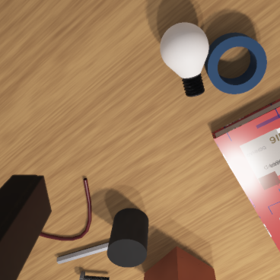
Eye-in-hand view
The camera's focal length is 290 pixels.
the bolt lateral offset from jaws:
10.3 centimeters to the left.
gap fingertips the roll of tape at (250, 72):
17.8 centimeters.
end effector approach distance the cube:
13.9 centimeters.
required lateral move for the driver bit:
Left.
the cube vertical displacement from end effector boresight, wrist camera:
22.6 centimeters down.
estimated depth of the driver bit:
33.6 centimeters.
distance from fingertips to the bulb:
14.0 centimeters.
